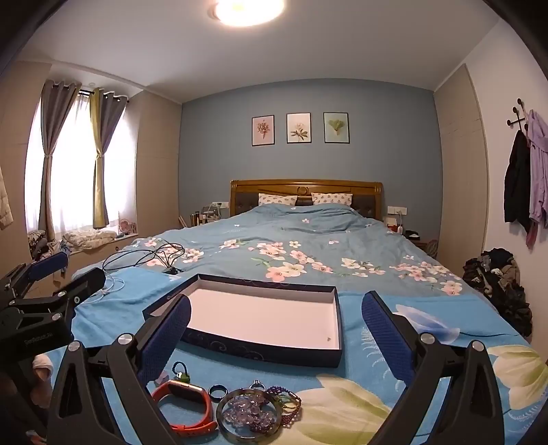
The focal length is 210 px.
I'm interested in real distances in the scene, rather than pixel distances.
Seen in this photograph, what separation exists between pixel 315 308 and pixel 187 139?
3.115 meters

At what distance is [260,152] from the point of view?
8.015ft

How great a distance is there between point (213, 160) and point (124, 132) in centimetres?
136.3

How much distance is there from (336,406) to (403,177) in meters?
2.515

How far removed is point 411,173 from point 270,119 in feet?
5.980

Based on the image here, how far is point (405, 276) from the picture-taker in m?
0.686

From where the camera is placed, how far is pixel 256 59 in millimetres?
1661

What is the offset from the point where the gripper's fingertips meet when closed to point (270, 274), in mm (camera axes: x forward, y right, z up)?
(527, -16, -79)

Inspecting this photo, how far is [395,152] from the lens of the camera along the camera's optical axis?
2.007 meters

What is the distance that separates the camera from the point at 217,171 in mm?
2648

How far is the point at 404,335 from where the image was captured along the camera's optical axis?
0.064 metres

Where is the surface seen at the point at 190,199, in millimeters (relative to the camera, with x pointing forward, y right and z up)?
(2846, -1220, 543)

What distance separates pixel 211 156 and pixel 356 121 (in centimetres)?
191.7

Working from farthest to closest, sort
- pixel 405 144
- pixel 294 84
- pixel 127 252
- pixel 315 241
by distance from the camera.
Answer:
pixel 294 84, pixel 405 144, pixel 315 241, pixel 127 252

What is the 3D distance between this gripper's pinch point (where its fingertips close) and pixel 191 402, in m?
0.167

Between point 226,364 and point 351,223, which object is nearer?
point 226,364

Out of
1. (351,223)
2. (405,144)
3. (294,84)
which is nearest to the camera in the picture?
(351,223)

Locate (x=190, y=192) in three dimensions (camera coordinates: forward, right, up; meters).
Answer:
(2.826, -1.229, 0.652)

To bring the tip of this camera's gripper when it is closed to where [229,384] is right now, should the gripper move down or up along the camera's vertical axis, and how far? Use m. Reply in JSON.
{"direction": "down", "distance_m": 0.131}

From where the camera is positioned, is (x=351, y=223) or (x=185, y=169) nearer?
(x=351, y=223)

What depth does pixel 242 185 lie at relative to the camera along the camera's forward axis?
252.2 cm

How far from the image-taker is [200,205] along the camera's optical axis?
282.0cm

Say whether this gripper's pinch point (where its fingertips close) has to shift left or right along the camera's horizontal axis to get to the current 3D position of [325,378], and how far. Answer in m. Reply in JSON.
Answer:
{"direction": "right", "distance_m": 0.058}

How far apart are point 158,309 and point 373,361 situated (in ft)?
1.122

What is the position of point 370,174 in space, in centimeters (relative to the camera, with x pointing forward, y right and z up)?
(215.4, 108.0, 71.2)

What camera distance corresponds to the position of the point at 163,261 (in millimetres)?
881

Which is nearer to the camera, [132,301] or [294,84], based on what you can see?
[132,301]
